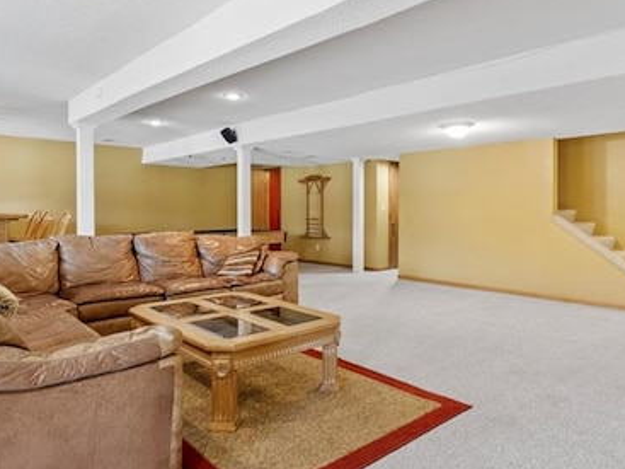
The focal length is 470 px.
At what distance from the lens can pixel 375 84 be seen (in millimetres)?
4331

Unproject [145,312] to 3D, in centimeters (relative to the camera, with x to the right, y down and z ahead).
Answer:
(-112, 52, 332)

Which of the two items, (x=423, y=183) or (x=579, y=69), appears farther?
(x=423, y=183)

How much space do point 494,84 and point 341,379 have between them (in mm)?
2534

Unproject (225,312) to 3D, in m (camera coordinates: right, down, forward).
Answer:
(-0.57, 0.52, 3.26)

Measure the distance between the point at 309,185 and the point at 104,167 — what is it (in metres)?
3.95

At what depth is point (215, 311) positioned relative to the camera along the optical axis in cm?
334

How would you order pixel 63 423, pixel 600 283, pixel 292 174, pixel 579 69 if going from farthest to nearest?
1. pixel 292 174
2. pixel 600 283
3. pixel 579 69
4. pixel 63 423

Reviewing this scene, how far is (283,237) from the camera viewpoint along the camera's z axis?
8.50 metres

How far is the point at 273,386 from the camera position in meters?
3.02

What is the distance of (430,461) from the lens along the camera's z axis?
2126mm

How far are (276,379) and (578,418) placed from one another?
1.77 meters

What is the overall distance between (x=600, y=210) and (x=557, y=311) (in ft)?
6.50

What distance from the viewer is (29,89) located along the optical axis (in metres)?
4.92

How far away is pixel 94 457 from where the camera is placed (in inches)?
64.3

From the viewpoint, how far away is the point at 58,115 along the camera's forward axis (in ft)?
20.6

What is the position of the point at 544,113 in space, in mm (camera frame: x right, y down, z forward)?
(2202, -1147, 4211)

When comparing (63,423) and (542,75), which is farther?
(542,75)

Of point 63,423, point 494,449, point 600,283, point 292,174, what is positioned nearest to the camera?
point 63,423

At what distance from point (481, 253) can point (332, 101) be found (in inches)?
123

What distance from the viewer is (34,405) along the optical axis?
1.53 metres

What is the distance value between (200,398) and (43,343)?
893 mm

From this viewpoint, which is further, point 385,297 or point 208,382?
point 385,297
